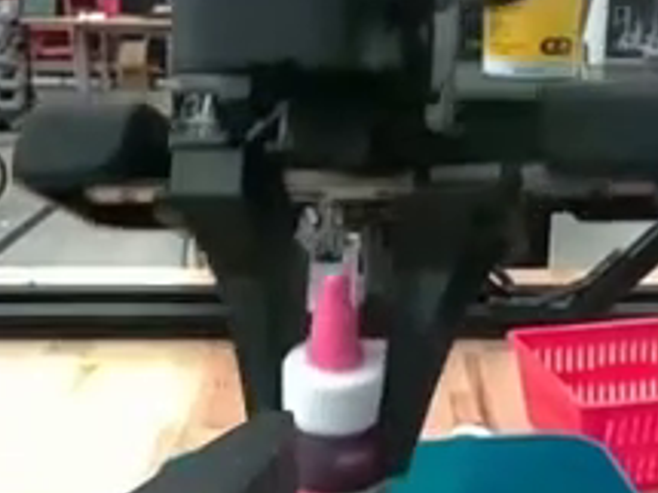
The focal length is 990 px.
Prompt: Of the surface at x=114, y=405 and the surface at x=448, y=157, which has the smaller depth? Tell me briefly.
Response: The surface at x=448, y=157 is nearer.

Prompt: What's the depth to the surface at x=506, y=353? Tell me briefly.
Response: Around 27.3 inches.

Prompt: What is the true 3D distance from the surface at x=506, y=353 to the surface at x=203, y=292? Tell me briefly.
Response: My estimate is 9.5 inches.

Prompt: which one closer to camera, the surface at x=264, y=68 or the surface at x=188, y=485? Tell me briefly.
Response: the surface at x=188, y=485

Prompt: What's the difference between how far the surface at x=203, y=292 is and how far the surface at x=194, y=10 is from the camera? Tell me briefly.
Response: The surface at x=203, y=292 sits 21.9 inches further back.

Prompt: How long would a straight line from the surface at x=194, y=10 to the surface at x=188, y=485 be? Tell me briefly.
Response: Estimated: 6.3 inches.

